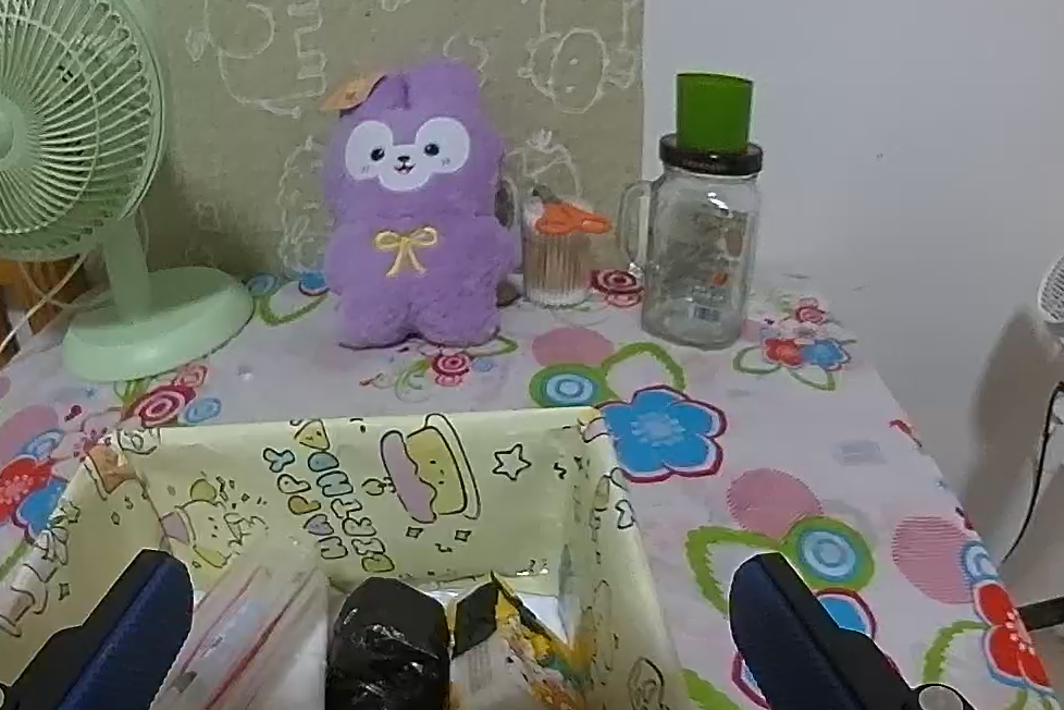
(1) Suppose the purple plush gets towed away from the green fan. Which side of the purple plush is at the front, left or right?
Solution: Right.
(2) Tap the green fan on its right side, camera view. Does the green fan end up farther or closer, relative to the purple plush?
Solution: Farther.
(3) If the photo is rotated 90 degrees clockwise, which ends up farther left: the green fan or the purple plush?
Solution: The purple plush.
